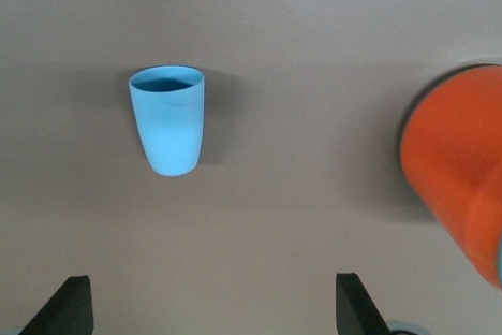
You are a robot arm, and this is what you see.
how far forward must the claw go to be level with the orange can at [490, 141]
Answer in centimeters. 18.7 cm.
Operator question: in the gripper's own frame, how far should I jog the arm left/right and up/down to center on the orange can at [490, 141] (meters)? 0.223 m to the right, 0.028 m up.
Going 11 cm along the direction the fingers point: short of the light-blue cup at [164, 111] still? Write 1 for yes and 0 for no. 1
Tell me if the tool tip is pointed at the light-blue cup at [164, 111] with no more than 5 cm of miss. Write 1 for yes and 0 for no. 0
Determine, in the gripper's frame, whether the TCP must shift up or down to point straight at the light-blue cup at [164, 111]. Up.
